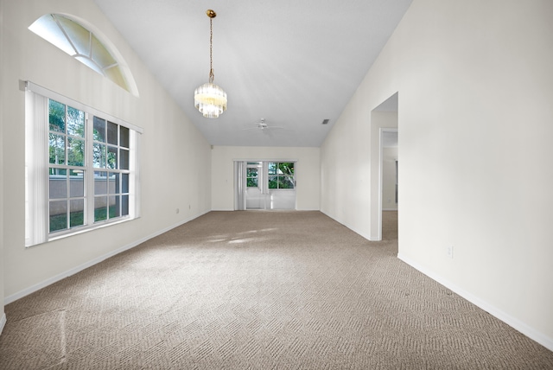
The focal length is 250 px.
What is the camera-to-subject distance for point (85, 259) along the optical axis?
9.76 ft

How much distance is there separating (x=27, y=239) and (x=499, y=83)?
4288mm

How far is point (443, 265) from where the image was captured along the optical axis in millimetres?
2588

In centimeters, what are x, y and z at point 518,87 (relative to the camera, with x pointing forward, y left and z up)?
(179, -173, 69)

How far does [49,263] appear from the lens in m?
2.50

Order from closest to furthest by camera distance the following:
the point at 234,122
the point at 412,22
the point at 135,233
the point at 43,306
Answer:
1. the point at 43,306
2. the point at 412,22
3. the point at 135,233
4. the point at 234,122

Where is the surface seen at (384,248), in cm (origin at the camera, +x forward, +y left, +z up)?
(396, -170, -100)

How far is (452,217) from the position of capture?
2.47m

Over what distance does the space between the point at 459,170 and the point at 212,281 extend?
265 centimetres

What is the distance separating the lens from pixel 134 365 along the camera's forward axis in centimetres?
140

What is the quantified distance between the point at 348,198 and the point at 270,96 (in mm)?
2954

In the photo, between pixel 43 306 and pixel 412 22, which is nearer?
pixel 43 306

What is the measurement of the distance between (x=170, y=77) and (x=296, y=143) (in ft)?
16.2

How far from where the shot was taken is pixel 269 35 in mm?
3861

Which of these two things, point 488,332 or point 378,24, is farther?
point 378,24

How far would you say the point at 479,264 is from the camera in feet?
7.02

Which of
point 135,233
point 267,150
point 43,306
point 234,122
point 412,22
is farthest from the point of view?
point 267,150

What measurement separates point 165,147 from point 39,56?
110 inches

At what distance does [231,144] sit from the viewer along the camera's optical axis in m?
8.94

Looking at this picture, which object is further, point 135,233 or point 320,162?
point 320,162

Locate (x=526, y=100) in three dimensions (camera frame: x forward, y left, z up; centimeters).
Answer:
(174, -173, 58)

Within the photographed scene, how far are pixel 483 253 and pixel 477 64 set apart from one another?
63.2 inches

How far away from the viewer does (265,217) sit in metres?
7.56
